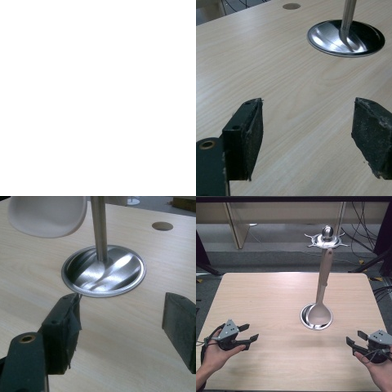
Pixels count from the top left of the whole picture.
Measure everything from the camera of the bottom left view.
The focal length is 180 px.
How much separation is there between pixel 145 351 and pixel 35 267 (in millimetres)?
249

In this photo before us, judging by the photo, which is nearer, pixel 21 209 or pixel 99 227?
pixel 21 209

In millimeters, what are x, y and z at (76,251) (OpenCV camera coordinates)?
(-42, -83, 352)

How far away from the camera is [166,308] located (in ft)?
0.315

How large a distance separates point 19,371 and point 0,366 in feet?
0.054

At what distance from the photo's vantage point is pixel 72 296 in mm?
94

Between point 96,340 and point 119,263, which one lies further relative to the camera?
point 119,263

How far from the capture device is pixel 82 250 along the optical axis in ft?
1.157

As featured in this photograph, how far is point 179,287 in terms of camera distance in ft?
0.894

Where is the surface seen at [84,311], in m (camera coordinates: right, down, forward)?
(-0.019, 0.025, 0.257)

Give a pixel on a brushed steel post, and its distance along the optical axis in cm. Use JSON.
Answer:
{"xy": [98, 229], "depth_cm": 26.4}

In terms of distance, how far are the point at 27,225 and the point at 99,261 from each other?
138 millimetres

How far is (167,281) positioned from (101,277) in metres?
0.109

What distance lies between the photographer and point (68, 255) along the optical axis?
360mm

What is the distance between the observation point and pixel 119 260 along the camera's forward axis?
0.322 m

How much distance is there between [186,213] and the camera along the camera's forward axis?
1.890 metres

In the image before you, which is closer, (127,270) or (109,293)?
(109,293)

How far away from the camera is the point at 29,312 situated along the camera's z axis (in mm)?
265
